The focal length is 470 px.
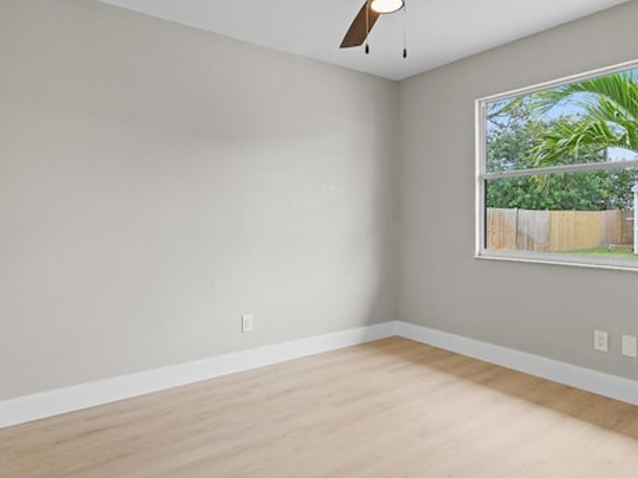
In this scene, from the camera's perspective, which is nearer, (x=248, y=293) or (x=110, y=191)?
(x=110, y=191)

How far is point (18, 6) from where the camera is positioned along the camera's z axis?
2706mm

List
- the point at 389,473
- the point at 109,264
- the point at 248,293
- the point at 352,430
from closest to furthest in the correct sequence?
1. the point at 389,473
2. the point at 352,430
3. the point at 109,264
4. the point at 248,293

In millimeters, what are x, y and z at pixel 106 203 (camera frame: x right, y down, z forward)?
(-1326, -222, 2990)

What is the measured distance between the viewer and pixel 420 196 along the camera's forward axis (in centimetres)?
427

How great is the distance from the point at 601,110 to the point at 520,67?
678 millimetres

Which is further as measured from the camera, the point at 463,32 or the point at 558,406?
the point at 463,32

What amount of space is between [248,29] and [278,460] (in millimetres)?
2772

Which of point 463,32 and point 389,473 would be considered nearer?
point 389,473

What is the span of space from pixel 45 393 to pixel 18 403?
13cm

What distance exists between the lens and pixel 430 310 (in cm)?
420

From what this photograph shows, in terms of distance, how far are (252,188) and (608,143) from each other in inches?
98.4

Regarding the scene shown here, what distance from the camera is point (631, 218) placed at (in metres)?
2.87

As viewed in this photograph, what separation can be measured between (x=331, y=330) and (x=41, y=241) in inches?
89.7

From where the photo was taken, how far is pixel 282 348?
3.74 m

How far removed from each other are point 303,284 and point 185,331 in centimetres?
103

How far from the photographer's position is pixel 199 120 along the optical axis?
3.33 m

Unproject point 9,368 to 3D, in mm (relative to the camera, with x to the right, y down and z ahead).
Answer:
(-1726, 726, 2699)

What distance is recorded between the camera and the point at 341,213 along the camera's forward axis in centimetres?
410

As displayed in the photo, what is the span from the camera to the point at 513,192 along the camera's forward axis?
3.59 meters

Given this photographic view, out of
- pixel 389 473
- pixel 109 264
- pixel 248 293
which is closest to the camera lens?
pixel 389 473

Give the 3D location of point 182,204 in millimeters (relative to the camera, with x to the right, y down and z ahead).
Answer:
(-934, -236, 3270)

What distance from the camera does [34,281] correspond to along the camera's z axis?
277 centimetres
